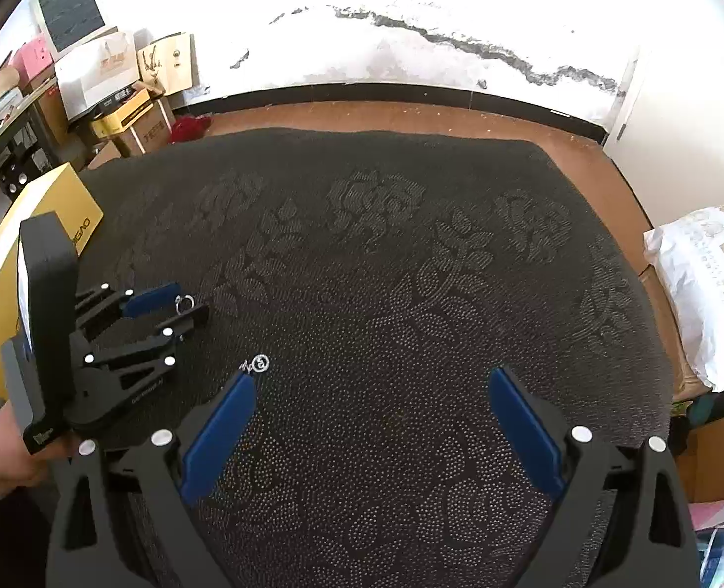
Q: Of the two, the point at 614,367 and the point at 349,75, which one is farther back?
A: The point at 349,75
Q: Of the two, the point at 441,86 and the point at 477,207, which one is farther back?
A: The point at 441,86
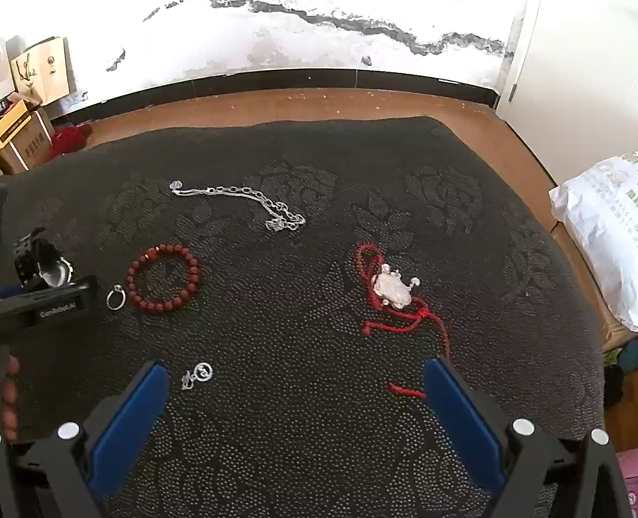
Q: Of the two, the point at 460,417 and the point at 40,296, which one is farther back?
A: The point at 40,296
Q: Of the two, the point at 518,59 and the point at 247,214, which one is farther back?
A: The point at 518,59
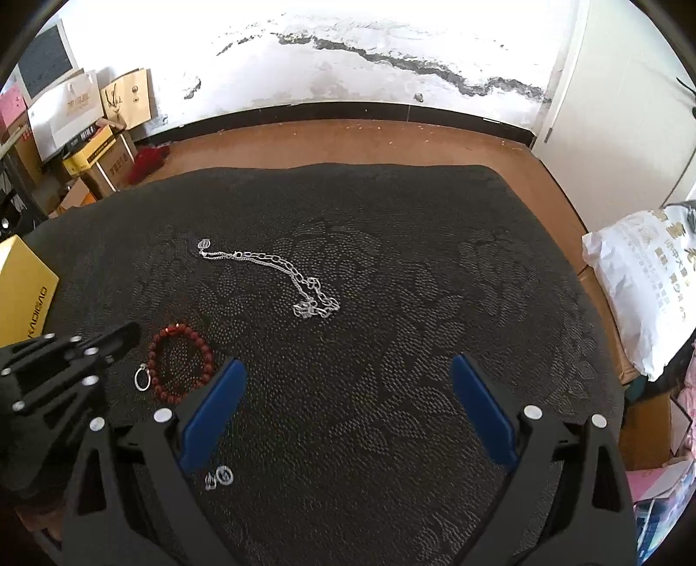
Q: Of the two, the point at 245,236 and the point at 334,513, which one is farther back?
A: The point at 245,236
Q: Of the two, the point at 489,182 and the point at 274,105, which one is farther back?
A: The point at 274,105
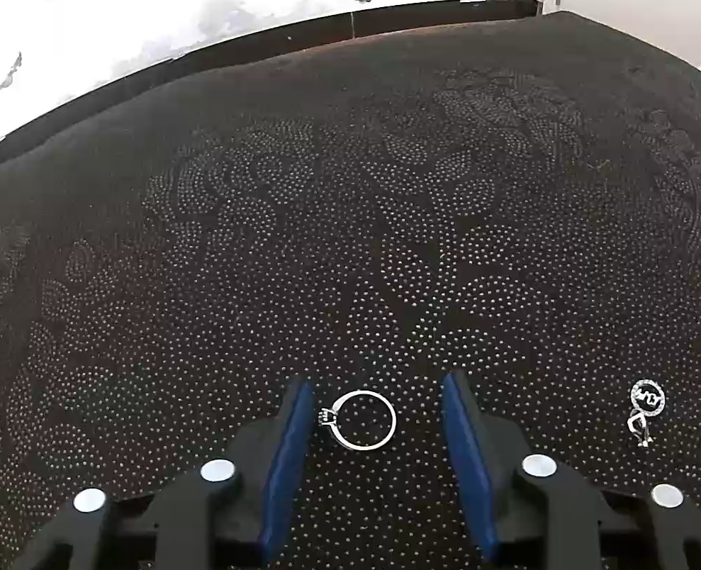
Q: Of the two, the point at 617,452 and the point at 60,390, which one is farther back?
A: The point at 60,390
